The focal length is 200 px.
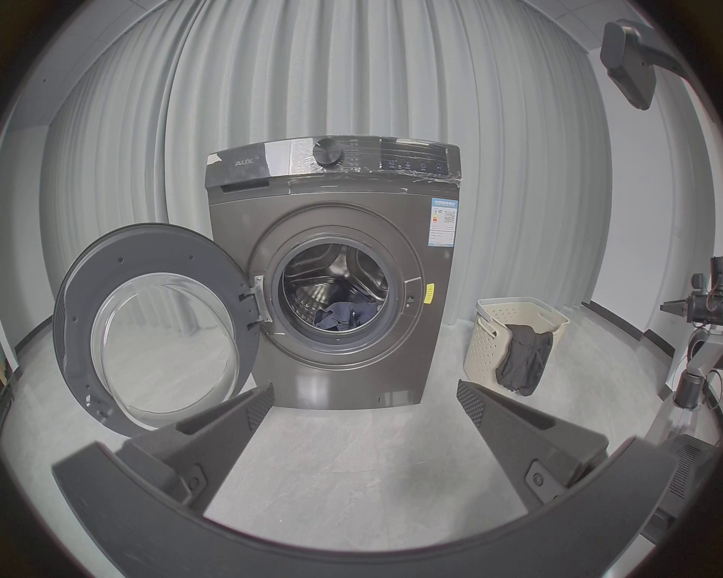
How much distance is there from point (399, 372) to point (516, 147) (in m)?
1.381

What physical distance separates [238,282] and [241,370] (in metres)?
0.223

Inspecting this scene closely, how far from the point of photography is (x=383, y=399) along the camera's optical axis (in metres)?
0.628

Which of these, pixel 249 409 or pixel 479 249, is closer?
pixel 249 409

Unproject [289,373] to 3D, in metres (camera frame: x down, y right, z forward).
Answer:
(0.265, -0.224, 0.561)

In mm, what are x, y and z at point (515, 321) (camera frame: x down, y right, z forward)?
(163, 751, 790)

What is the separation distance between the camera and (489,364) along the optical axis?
624mm

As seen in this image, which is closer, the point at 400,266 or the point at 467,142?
the point at 400,266

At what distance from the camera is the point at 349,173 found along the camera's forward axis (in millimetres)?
359

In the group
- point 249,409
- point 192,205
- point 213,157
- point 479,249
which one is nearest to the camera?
point 249,409

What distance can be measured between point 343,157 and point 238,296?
37.5cm

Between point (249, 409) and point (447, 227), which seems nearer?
point (249, 409)

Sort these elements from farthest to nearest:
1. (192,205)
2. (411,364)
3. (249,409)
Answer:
(192,205)
(411,364)
(249,409)

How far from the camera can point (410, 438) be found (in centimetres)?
54.6

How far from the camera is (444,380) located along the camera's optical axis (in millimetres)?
781

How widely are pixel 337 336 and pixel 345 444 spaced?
36.9cm

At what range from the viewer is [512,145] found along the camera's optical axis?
2.652ft

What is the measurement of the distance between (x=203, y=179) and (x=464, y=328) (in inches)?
67.97

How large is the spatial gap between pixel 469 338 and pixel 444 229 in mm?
891

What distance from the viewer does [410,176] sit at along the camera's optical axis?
36.6 centimetres

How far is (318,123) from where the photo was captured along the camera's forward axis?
0.731 metres

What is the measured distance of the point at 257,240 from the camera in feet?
1.348

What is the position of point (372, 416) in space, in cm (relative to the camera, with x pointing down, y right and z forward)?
(46.9, 4.1, 63.6)
